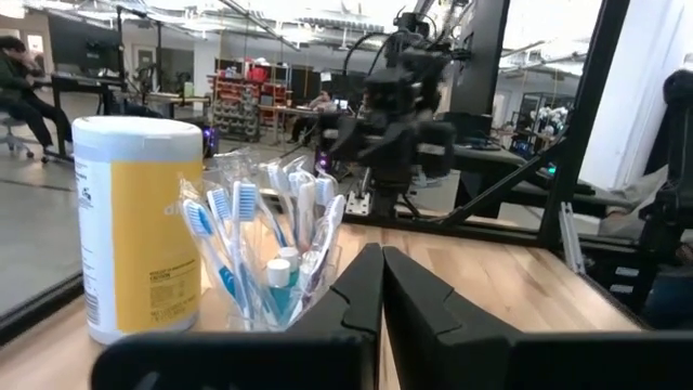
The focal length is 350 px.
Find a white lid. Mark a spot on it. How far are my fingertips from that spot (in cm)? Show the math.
Where the fingertips would meet: pixel (382, 259), depth ≈ 11.0 cm
White lid: pixel (277, 265), depth ≈ 36.0 cm
Ahead = object depth - fingertip depth = 36.0 - 11.0 = 25.0 cm
Right of the fingertips ≈ -8.4 cm
Down from the fingertips ≈ 5.0 cm
Total distance = √(ahead² + right² + down²) = √(25.0² + (-8.4)² + 5.0²) = 26.8 cm
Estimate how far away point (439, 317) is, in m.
0.063
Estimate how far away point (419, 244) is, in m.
0.736
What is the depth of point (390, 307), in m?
0.089
